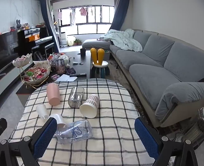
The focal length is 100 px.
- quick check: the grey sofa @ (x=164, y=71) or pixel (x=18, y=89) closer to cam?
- The grey sofa @ (x=164, y=71)
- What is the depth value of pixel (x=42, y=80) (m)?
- 0.667 meters
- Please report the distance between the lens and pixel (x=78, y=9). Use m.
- 3.413 meters
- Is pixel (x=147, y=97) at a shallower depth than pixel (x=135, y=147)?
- Nope
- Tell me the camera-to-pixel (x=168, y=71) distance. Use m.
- 1.100 meters
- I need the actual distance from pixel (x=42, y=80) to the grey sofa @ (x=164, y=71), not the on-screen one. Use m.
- 1.400 meters
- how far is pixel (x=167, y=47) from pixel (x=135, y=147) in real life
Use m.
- 1.551 meters
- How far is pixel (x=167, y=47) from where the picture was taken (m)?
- 1.209 meters
